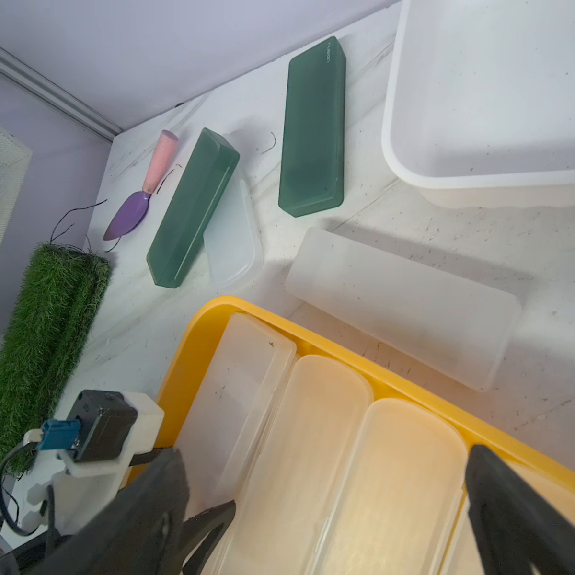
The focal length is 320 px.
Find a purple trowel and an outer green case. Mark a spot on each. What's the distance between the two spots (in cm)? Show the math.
Purple trowel: pixel (132, 210), depth ~ 55.6 cm
Outer green case: pixel (315, 102), depth ~ 36.6 cm
Offset in the image plane ~ 32.6 cm
Depth offset = 55.6 - 36.6 = 19.0 cm
Straight-line distance = sqrt(offset in the image plane**2 + depth offset**2) = sqrt(32.6**2 + 19.0**2) = 37.7 cm
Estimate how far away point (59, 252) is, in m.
0.523
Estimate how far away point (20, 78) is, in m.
0.586
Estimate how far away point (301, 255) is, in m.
0.321
